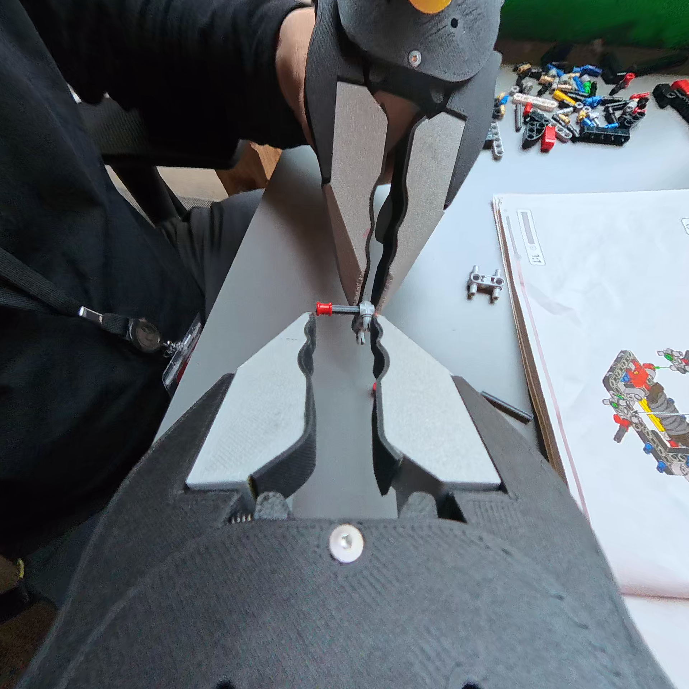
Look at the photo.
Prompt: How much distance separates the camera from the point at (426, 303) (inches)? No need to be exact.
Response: About 8 in

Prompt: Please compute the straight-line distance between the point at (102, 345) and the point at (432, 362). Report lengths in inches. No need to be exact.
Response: About 10 in

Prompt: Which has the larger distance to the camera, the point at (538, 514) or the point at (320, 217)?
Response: The point at (320, 217)

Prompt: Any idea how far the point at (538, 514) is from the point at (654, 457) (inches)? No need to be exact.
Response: About 7 in

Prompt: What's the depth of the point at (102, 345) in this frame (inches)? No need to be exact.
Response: About 9 in

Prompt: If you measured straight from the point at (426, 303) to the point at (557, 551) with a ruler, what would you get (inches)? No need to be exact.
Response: About 7 in

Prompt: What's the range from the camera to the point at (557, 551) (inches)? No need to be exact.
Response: About 2 in

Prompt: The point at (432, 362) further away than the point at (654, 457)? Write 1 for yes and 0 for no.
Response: 0

